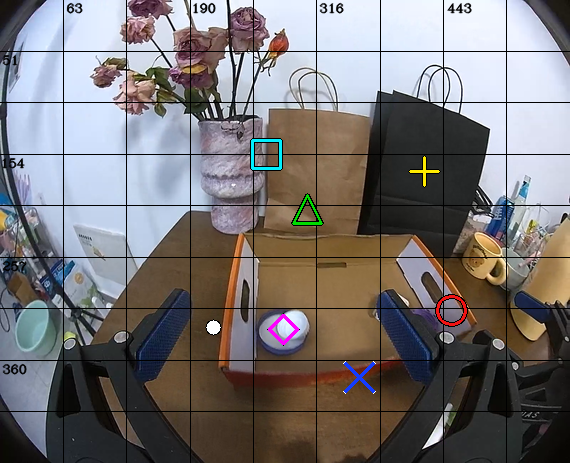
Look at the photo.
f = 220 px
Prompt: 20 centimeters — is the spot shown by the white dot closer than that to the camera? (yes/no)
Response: no

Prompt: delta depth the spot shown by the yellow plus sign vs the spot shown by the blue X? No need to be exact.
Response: 14 centimeters

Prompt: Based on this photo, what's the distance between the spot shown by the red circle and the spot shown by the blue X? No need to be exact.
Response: 17 centimeters

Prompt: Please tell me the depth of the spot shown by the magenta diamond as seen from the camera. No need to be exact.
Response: 25 centimeters

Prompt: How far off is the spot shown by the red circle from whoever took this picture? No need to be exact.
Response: 24 centimeters

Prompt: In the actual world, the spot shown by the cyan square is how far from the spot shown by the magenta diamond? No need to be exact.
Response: 34 centimeters

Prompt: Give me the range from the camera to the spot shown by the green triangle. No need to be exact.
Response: 45 centimeters

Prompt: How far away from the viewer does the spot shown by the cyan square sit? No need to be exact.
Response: 45 centimeters

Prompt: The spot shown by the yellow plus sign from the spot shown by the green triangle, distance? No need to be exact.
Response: 25 centimeters

